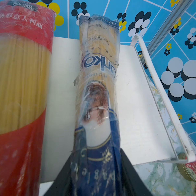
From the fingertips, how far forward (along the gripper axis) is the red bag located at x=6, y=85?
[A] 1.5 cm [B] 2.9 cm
B
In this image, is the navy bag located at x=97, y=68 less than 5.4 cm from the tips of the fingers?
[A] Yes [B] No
B
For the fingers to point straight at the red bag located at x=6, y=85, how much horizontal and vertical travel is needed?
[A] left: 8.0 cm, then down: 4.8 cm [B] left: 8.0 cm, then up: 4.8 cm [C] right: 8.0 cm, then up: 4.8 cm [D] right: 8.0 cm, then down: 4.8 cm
B
